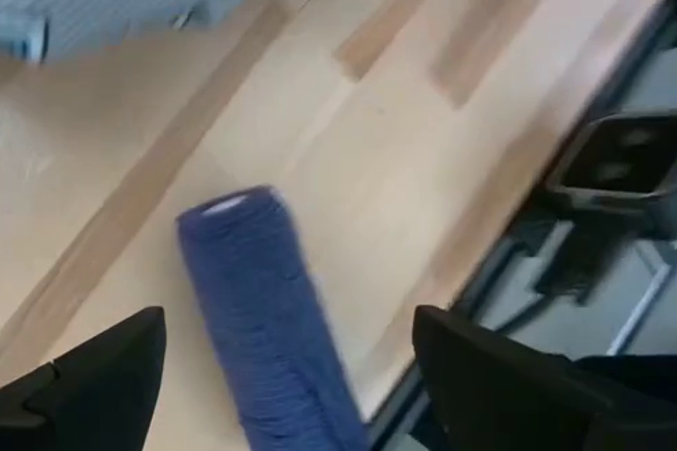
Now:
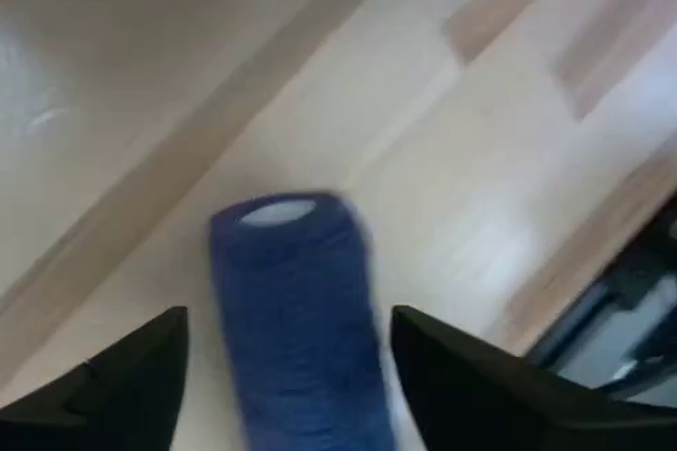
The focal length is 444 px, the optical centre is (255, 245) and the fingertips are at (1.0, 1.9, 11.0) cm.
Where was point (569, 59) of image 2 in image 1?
[442, 64]
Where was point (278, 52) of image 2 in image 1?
[211, 91]
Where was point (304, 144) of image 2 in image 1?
[242, 156]
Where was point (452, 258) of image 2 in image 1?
[373, 231]
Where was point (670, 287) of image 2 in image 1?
[557, 232]
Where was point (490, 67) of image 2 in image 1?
[377, 80]
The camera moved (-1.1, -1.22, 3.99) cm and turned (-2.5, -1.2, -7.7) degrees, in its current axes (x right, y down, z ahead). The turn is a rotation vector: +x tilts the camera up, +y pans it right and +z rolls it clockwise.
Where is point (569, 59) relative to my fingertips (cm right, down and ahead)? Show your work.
Same point in image 1: (442, 64)
Lens distortion: small
Without the rotation = (442, 64) rotated by (2.5, 1.2, 7.7) degrees = (481, 67)
Shift in x = 481 - 569 = -88 px
Pixels from centre = 481 - 255 = 226 px
Depth = (focal length * move right - pixels from centre * move ahead) / shift = (444 * (-1.1) - 226 * 3.99) / (-88) = (-488.4 - 901.74) / (-88) = -1390.14 / (-88) = 15.8 cm
Right of the camera = (x - centre x) * depth / focal length = (569 - 255) * 15.8 / 444 = 11.2 cm
Down from the camera = (y - centre y) * depth / focal length = (59 - 245) * 15.8 / 444 = -6.6 cm
From the fingertips = (right, down, depth) - fingertips = (11.2, -6.6, 15.8) - (1.0, 1.9, 11.0) = (10.2, -8.5, 4.8) cm
Between the fingers? no
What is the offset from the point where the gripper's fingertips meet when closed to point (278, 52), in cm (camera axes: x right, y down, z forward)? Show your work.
Same point in image 1: (211, 91)
Lens distortion: small
Without the rotation = (211, 91) rotated by (2.5, 1.2, 7.7) degrees = (242, 65)
Shift in x = 242 - 278 = -36 px
Pixels from centre = 242 - 255 = -13 px
Depth = (focal length * move right - pixels from centre * move ahead) / shift = (444 * (-1.1) - (-13) * 3.99) / (-36) = (-488.4 - (-51.87)) / (-36) = -436.53 / (-36) = 12.1 cm
Right of the camera = (x - centre x) * depth / focal length = (278 - 255) * 12.1 / 444 = 0.6 cm
Down from the camera = (y - centre y) * depth / focal length = (52 - 245) * 12.1 / 444 = -5.3 cm
From the fingertips = (right, down, depth) - fingertips = (0.6, -5.3, 12.1) - (1.0, 1.9, 11.0) = (-0.4, -7.2, 1.1) cm
Between the fingers? no
